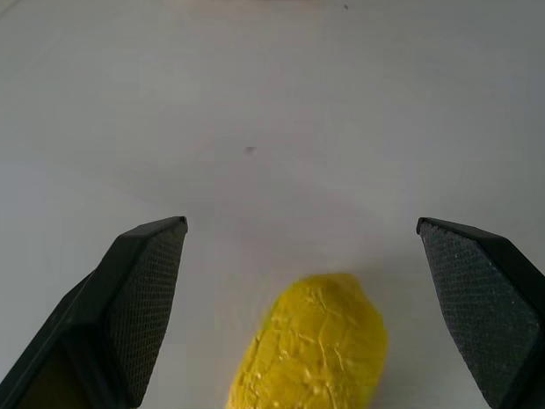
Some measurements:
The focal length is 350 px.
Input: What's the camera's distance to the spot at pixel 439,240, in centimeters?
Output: 9.1 cm
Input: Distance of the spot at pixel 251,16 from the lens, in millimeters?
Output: 224 mm
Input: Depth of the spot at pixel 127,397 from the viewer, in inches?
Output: 2.6 in
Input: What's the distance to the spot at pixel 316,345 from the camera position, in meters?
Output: 0.109 m
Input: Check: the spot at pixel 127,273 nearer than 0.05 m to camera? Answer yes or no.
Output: no
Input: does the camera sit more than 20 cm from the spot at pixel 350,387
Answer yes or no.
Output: no
